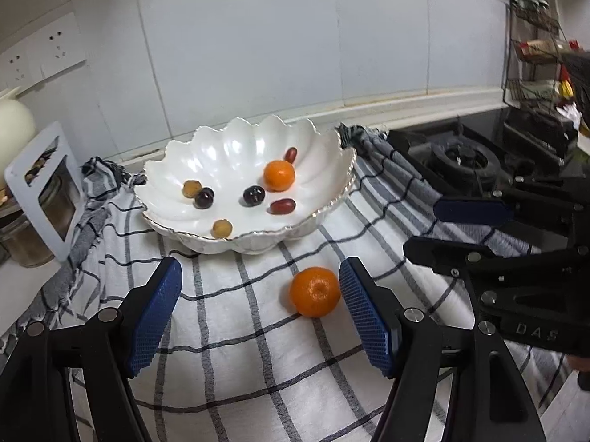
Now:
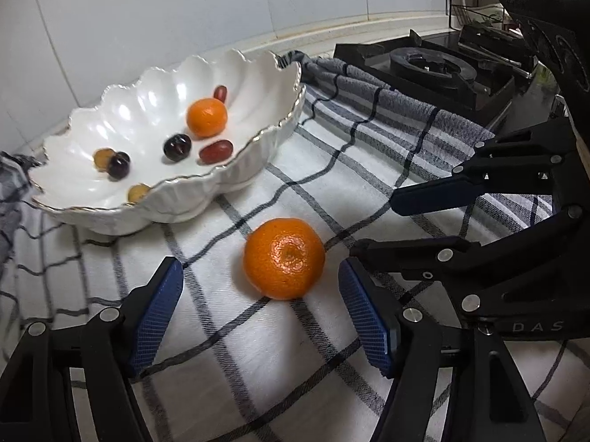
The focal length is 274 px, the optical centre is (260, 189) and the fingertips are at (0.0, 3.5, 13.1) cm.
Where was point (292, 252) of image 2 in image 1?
[321, 289]
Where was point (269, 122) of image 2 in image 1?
[325, 194]
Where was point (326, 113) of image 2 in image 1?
[369, 190]
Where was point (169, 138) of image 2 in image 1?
[249, 188]
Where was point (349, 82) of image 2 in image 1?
[392, 166]
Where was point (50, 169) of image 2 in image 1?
[149, 188]
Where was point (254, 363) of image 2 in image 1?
[280, 352]
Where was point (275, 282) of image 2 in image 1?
[306, 305]
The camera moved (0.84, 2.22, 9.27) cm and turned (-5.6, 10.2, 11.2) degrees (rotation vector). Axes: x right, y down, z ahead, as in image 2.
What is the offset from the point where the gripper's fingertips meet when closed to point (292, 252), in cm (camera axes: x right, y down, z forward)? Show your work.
Same point in image 1: (321, 289)
Lens distortion: small
Without the rotation = (321, 289) rotated by (5.6, -10.2, -11.2) degrees = (285, 249)
Parallax in x = 285 - 292 = -7 px, too small to triangulate
Estimated depth ≈ 13.9 cm
Right of the camera = (x - centre x) × depth / focal length = (292 - 260) × 13.9 / 274 = 1.6 cm
Down from the camera = (y - centre y) × depth / focal length = (252 - 189) × 13.9 / 274 = 3.2 cm
Offset = (right, down, depth) - fingertips = (1.6, 3.2, 13.9) - (0.0, 3.5, 13.1) = (1.6, -0.3, 0.8) cm
Is that point where the fingertips would close? maybe
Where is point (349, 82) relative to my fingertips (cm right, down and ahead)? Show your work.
Same point in image 1: (392, 166)
Lens distortion: too large to triangulate
Estimated depth ≈ 27.0 cm
Right of the camera ≈ 9.6 cm
Down from the camera ≈ -11.7 cm
Offset = (right, down, depth) - fingertips = (9.6, -11.7, 27.0) - (0.0, 3.5, 13.1) = (9.6, -15.2, 13.9) cm
Is that point where the fingertips would close? no
